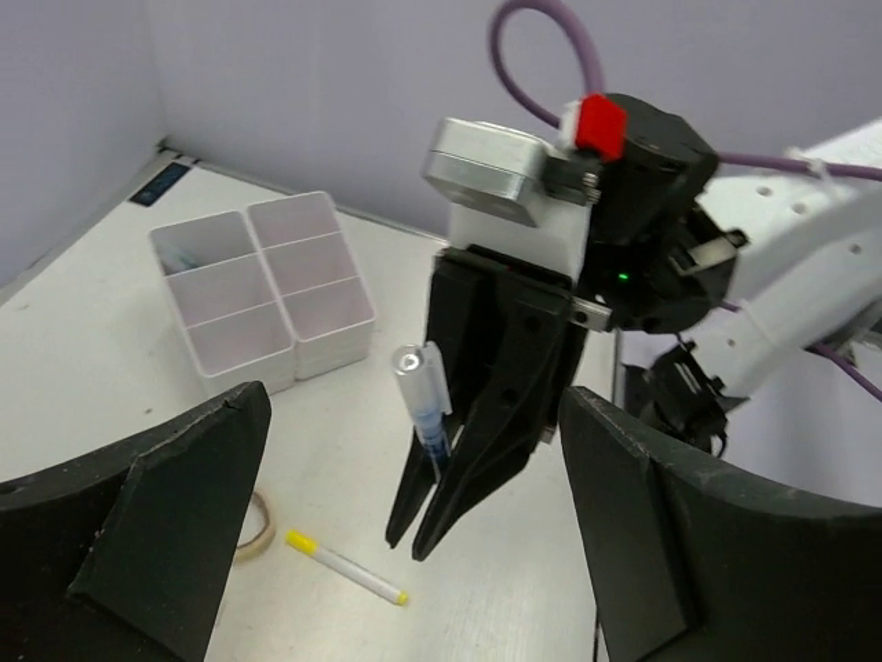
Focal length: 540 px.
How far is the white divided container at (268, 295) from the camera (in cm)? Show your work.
Actual size ≈ 18.8 cm
Edges: (236, 212), (299, 378)
Apparent size = √((299 - 236)² + (378 - 212)²) = 178 px
Depth = focal length · actual size / apparent size = 540 · 18.8 / 178 = 57.0 cm
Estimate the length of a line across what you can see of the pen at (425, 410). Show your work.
Actual size ≈ 1.5 cm
Edges: (410, 416), (449, 403)
Apparent size = √((449 - 410)² + (416 - 403)²) = 41 px
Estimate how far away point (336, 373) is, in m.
0.623
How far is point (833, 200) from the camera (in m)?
0.321
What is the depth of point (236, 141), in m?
0.826
